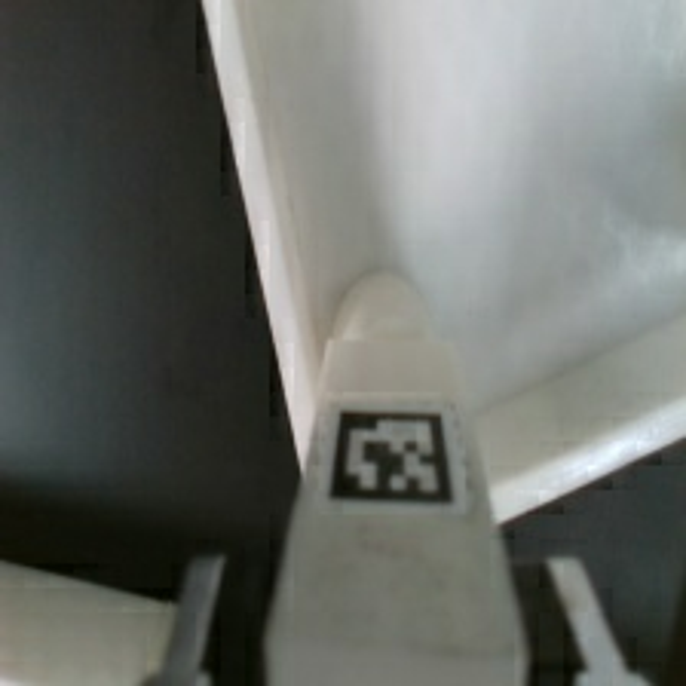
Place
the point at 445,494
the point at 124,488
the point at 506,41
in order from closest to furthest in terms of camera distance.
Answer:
the point at 445,494, the point at 506,41, the point at 124,488

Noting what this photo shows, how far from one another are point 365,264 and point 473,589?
0.303ft

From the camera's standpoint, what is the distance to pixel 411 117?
140mm

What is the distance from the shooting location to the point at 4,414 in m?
0.16

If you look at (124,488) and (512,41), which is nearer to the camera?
(512,41)

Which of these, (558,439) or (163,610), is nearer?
(558,439)

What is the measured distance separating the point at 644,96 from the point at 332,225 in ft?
0.30

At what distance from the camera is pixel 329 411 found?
0.09 m

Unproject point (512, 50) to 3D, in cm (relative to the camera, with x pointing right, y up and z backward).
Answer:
(4.7, 4.6, -13.7)

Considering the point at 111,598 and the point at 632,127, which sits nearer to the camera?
the point at 632,127

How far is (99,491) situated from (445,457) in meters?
0.13

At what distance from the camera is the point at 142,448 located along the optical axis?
6.33 inches

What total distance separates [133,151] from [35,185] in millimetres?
30

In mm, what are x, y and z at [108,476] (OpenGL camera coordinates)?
(-80, -26, -163)

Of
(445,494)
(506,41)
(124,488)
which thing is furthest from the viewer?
(124,488)

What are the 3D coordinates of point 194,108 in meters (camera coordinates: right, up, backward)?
(-0.044, 0.037, -0.140)

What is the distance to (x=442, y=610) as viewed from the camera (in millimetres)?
60

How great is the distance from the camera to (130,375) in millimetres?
156

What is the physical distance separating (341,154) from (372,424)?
0.229 ft

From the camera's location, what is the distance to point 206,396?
15.7cm

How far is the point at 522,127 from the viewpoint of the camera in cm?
14.1

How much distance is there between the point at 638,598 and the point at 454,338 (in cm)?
9.0

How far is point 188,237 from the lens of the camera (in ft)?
0.48
